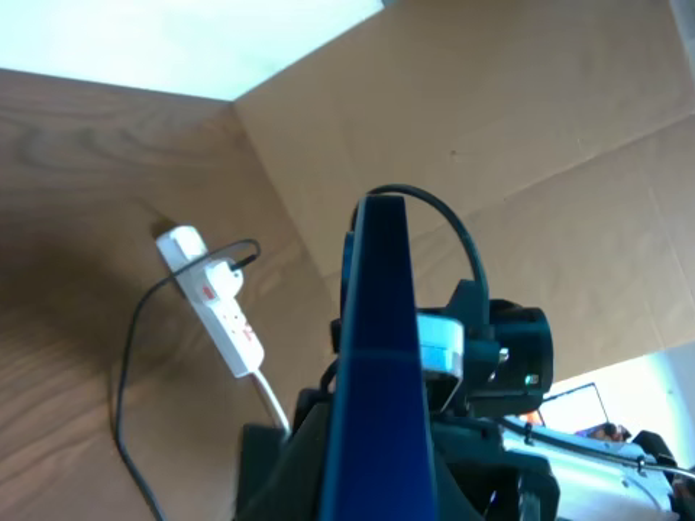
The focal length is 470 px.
The camera sees the spot at (497, 54) at a depth of 805 millimeters.
The spot at (196, 175) sits 741 millimeters from the camera.
Seen from the camera, of the spot at (637, 64) and the spot at (579, 274) the further one is the spot at (579, 274).
The spot at (194, 481) sits 487 millimeters from the camera.
In this image, the depth of the spot at (317, 80) is roughly 900 millimeters.
From the lens, the spot at (100, 361) is about 449 millimeters away.
